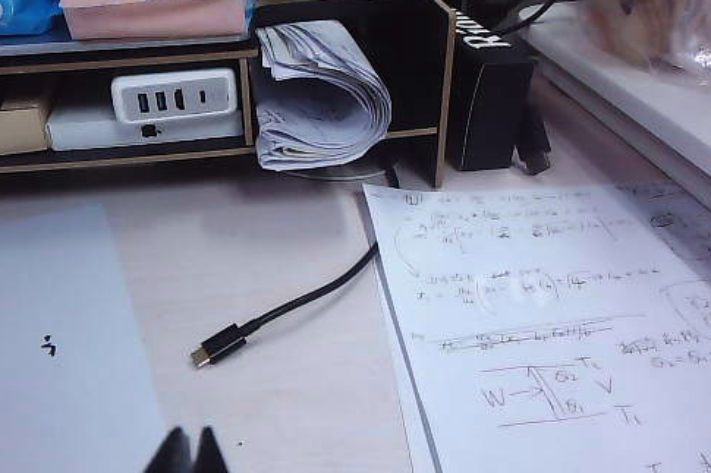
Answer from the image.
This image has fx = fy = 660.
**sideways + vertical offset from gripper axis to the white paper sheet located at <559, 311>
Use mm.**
right by 157, then down by 154

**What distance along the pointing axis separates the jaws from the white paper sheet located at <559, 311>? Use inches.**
7.7

